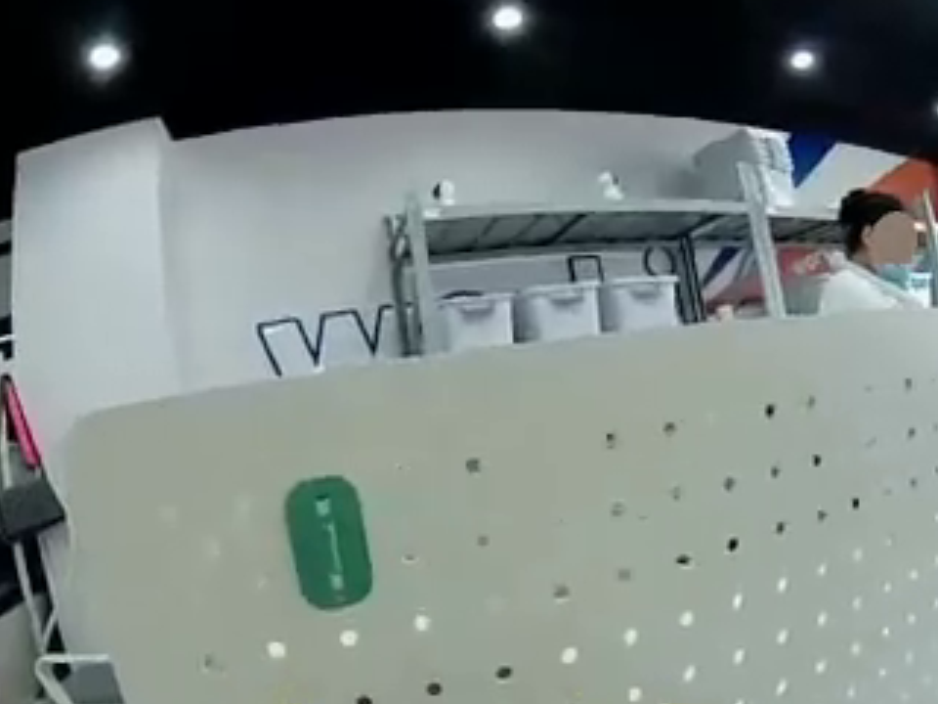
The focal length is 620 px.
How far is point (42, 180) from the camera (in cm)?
198.3
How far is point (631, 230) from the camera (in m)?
2.68
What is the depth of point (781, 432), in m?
0.24
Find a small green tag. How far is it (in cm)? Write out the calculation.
Pixel: (326, 526)
Endpoints: (318, 478), (339, 608)
Apparent size = √((339 - 318)² + (608 - 478)²) = 132 px
Actual size ≈ 4.5 cm
Distance from the camera = focal length · actual size / apparent size = 620 · 4.5 / 132 = 21.1 cm
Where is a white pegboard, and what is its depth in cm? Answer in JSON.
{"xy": [813, 526], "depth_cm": 25.0}
